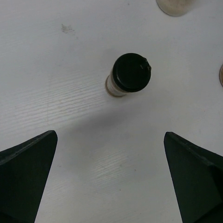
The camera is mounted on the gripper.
I want to know how far the narrow dark black-capped bottle at (128, 77) is from the camera. Measure in inches.
The camera depth at the narrow dark black-capped bottle at (128, 77) is 7.0 inches.
Please report the distance between the lens and the surface at (171, 16). Measure in inches.
The camera sees the surface at (171, 16) at a depth of 11.8 inches.
How far would I have to move to get from the surface at (101, 193) to the narrow dark black-capped bottle at (128, 77) in a straight line? Measure in inches.
Measured in 3D, the distance from the surface at (101, 193) to the narrow dark black-capped bottle at (128, 77) is 7.7 inches.
Is the surface at (203, 25) less than 5.8 inches from the camera? Yes or no?
no
